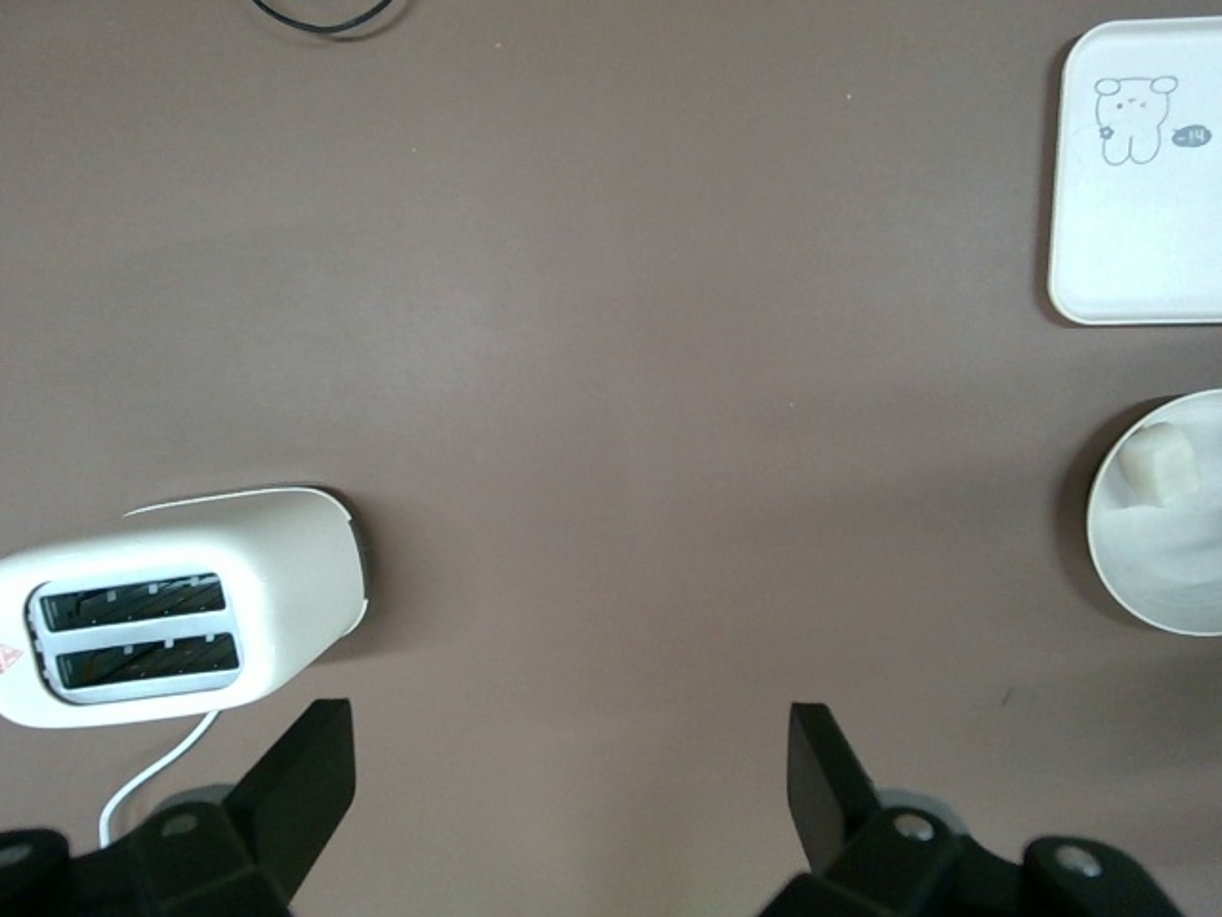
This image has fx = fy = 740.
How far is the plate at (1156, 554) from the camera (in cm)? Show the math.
Actual size ≈ 17.3 cm
Edge pixels: (1154, 411), (1154, 625)
Apparent size = 625 - 411 = 214 px
Distance from the camera = focal length × actual size / apparent size = 740 × 17.3 / 214 = 59.8 cm
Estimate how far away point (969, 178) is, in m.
0.57
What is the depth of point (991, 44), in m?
0.56
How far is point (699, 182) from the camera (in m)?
0.58
